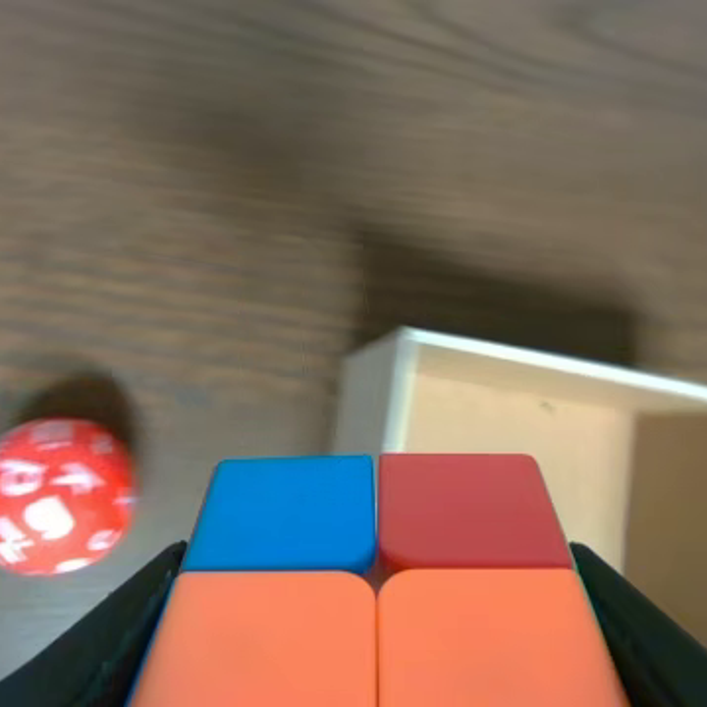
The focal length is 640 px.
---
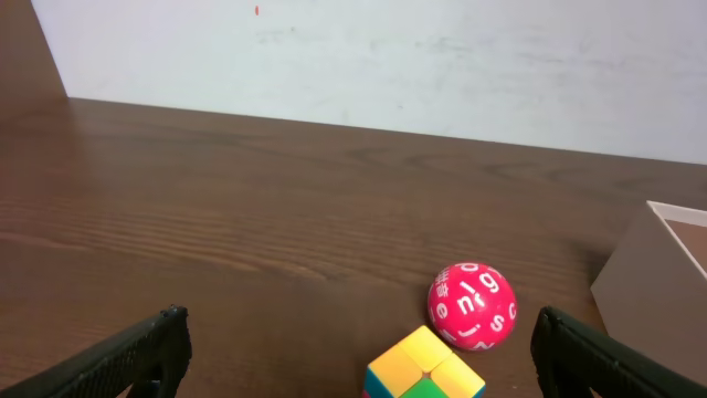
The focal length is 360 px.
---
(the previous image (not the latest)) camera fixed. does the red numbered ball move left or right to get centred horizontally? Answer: right
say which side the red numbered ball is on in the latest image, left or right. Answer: right
